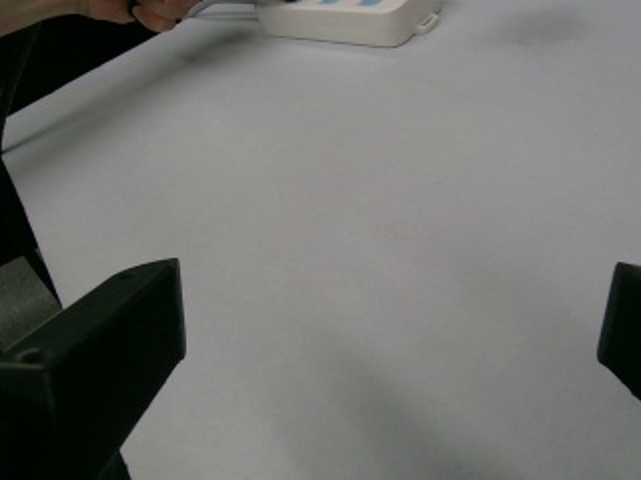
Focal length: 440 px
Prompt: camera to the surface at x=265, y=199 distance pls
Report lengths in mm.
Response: approximately 259 millimeters

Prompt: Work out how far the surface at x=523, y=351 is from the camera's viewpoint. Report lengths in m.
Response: approximately 0.153 meters

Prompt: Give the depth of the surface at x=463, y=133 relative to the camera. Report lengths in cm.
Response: approximately 24.0 centimeters

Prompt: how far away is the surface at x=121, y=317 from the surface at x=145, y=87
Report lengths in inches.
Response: approximately 16.5 inches

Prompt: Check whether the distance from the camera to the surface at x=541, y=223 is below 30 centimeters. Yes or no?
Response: yes

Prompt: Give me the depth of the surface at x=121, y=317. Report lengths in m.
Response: approximately 0.073 meters

